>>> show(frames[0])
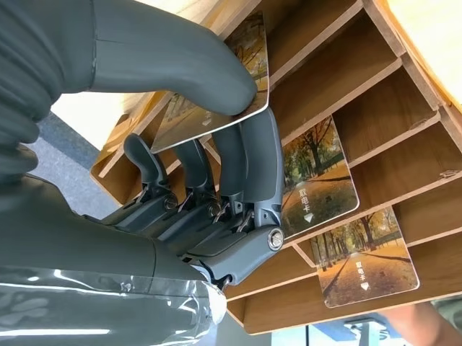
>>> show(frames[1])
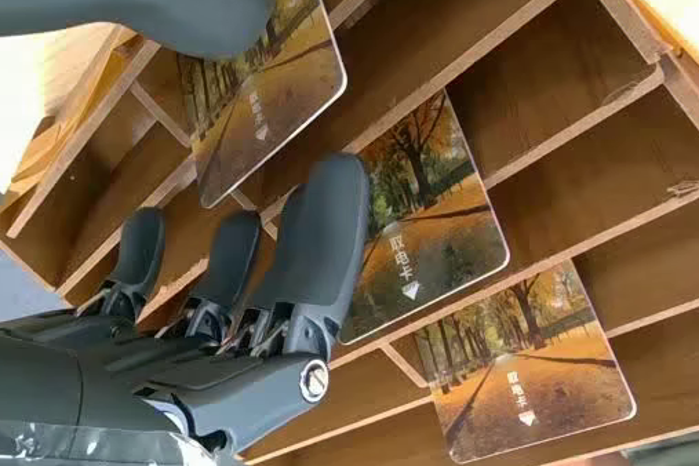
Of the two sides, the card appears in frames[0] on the right.
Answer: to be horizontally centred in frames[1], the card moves left.
